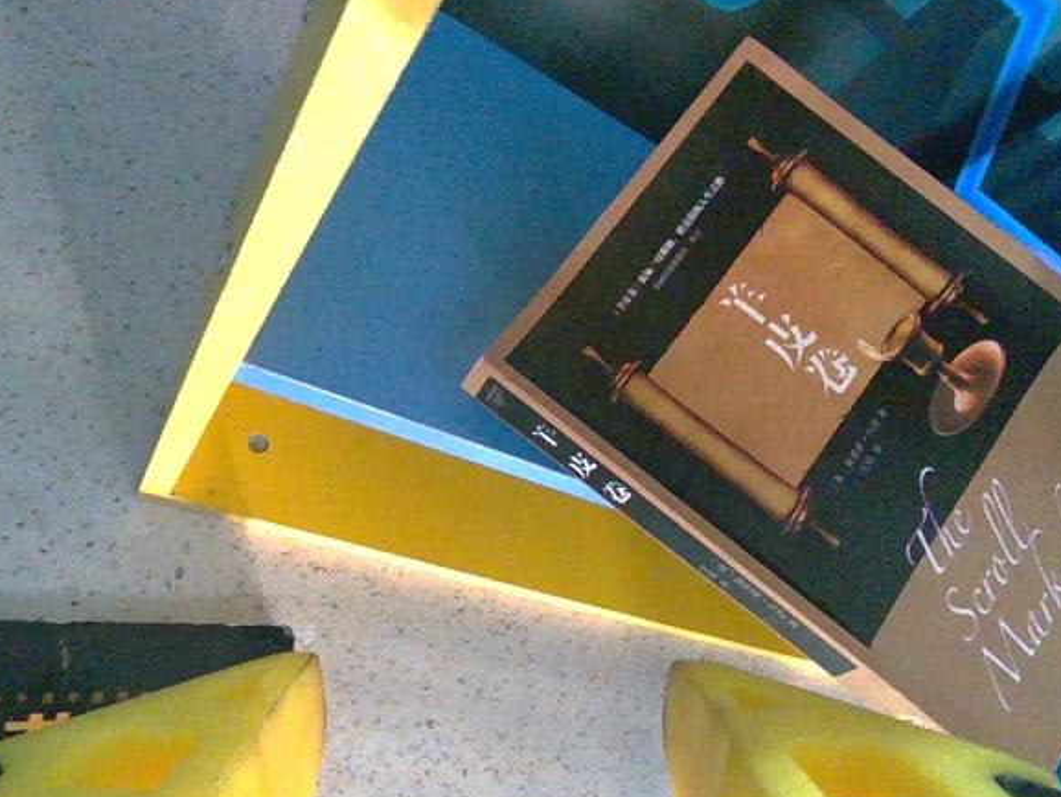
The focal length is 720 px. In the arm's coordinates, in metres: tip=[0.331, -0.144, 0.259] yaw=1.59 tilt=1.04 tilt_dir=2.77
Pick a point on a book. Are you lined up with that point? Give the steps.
Book: at (791, 352)
Going straight down, the gripper lands at: (156, 750)
Gap right in the image ≈ 0.124 m
Gap up in the image ≈ 0.109 m
Image right, in the arm's axes = (cos(yaw), sin(yaw)) = (cos(1.59), sin(1.59)) = (-0.019, 1.000)
Image up, in the arm's axes = (-sin(yaw), cos(yaw)) = (-1.000, -0.019)
Move = gap right · image right + gap up · image up = 0.124 · (-0.019, 1.000) + 0.109 · (-1.000, -0.019) = (-0.111, 0.122) m
Target = tip + move = (0.331, -0.144) + (-0.111, 0.122) = (0.220, -0.022) m
Length of the move = √((-0.111)² + 0.122²) = 0.165 m
Lined up (within 0.02 m)? 0.165 ≥ 0.02, so no
